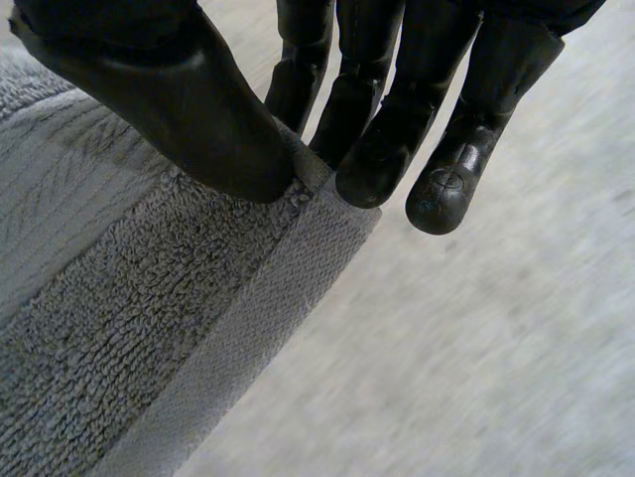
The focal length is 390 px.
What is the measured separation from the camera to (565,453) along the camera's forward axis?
0.50m

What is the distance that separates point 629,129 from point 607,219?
143mm

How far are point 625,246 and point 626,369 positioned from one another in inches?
6.53

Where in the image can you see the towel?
(119, 328)

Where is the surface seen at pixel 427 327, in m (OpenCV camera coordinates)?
(0.152, 0.124, 0.525)

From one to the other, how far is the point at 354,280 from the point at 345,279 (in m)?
0.01

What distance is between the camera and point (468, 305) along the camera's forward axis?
53.0 cm

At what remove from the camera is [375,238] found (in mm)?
543

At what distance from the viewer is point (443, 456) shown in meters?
0.50

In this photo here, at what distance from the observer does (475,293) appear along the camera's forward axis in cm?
53.3

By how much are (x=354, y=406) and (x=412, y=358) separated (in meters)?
0.10

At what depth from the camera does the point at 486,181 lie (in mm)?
558

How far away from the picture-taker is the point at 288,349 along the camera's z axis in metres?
0.52

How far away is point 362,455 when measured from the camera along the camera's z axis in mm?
499

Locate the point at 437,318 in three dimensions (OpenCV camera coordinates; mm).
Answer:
(166, 112, 527)
